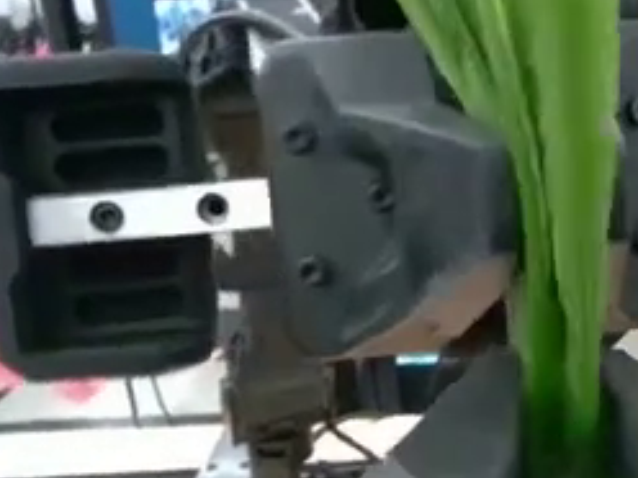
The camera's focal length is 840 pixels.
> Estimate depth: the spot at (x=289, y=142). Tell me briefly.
The depth at the spot at (x=289, y=142) is 0.154 m.
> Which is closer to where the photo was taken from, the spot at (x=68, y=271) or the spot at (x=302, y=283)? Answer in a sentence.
Between the spot at (x=68, y=271) and the spot at (x=302, y=283), the one that comes first in depth is the spot at (x=302, y=283).
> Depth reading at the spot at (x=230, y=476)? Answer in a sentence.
The spot at (x=230, y=476) lies at roughly 0.793 m from the camera.
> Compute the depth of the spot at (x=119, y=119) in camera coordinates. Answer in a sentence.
The spot at (x=119, y=119) lies at roughly 0.178 m from the camera.
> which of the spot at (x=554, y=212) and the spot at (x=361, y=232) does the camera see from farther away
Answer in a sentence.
Between the spot at (x=554, y=212) and the spot at (x=361, y=232), the more distant from the lens is the spot at (x=361, y=232).
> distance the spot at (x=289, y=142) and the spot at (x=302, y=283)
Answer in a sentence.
The vector from the spot at (x=289, y=142) to the spot at (x=302, y=283) has a length of 0.025 m.
